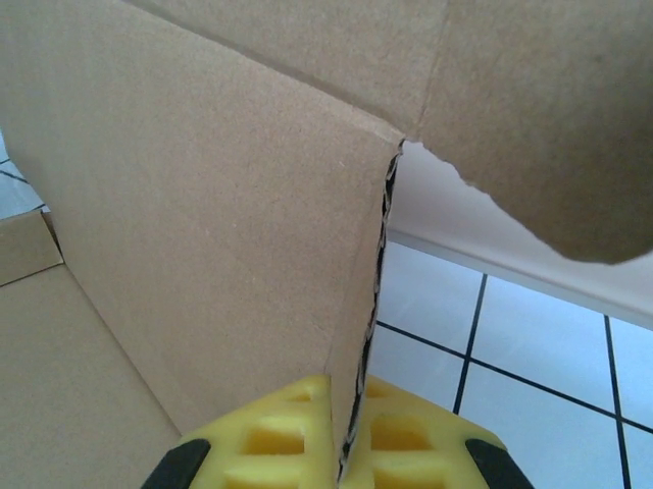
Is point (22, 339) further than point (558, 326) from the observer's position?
No

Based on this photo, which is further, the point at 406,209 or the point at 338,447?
the point at 406,209

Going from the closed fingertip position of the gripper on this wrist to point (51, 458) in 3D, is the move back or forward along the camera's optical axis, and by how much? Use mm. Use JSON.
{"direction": "forward", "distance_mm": 123}

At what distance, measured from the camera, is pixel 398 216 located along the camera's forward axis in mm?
404

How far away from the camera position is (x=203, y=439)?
0.210ft

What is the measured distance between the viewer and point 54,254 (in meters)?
0.314

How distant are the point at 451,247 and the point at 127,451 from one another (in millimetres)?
307

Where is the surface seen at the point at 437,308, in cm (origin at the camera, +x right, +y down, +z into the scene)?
(8.9, 4.7, 32.2)

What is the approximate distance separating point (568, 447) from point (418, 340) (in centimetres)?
11.0

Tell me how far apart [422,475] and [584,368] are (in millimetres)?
294

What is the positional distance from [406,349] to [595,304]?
182 millimetres

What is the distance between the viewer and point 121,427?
0.231 m

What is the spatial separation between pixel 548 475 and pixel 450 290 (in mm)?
146

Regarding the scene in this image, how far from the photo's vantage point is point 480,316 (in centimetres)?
31.9

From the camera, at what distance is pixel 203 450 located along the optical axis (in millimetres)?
61

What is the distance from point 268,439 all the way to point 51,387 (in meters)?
0.241

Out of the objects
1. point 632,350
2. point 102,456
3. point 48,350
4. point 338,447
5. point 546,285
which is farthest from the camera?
point 546,285

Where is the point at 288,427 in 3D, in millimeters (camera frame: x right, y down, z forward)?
(-7, 31, 70)

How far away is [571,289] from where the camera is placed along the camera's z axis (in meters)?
0.354

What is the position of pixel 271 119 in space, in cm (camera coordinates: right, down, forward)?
(-1.2, -2.9, 8.9)

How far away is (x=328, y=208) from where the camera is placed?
0.085 metres

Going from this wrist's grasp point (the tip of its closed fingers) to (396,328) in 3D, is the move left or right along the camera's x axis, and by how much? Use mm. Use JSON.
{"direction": "right", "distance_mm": 51}

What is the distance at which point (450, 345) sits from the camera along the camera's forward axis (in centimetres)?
29.5

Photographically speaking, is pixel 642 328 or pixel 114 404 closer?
pixel 114 404

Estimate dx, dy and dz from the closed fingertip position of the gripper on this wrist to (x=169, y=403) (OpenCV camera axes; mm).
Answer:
(-89, 52, 130)

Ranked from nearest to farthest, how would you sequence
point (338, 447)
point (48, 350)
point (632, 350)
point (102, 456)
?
point (338, 447), point (102, 456), point (48, 350), point (632, 350)

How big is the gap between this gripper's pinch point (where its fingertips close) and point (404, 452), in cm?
3.5
